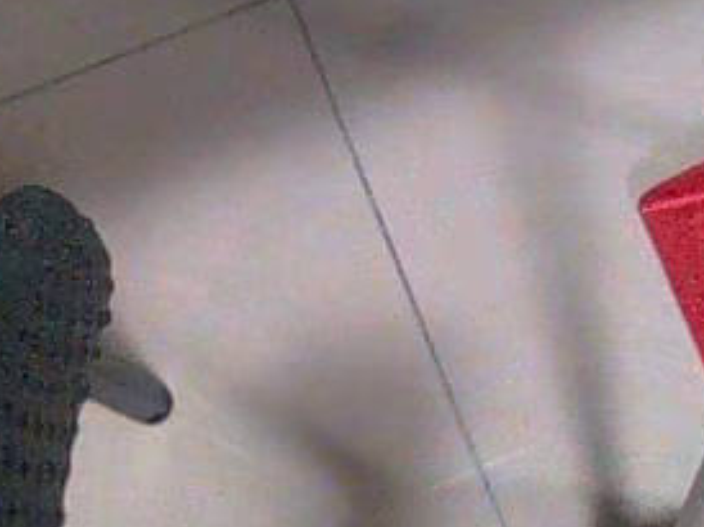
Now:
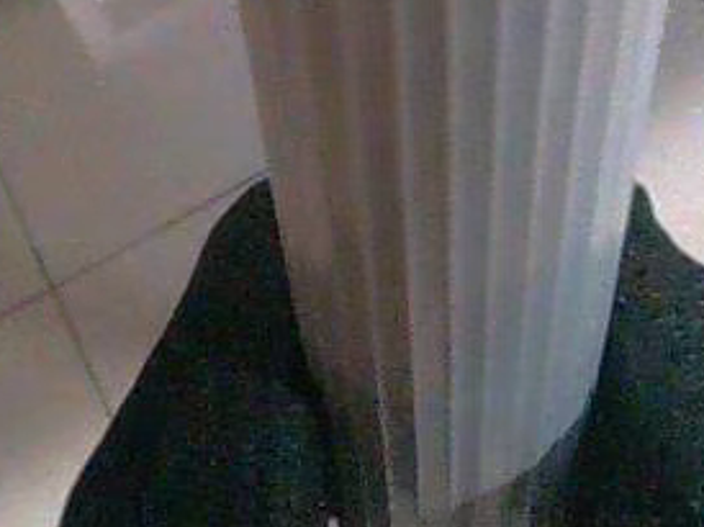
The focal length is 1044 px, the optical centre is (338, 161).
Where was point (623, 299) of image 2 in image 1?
on the gripper
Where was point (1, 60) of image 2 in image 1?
out of view
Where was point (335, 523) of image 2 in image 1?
on the gripper
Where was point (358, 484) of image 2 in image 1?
on the gripper
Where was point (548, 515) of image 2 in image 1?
on the gripper
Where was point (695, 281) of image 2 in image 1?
on the gripper
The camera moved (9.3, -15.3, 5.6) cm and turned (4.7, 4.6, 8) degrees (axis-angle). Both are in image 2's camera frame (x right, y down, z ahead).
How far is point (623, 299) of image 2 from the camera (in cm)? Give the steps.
Same point in image 1: it moves with the camera, so can't triangulate
Depth ≈ 7.1 cm
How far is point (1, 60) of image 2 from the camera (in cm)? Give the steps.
Same point in image 1: out of view, so can't triangulate
Depth ≈ 87.2 cm
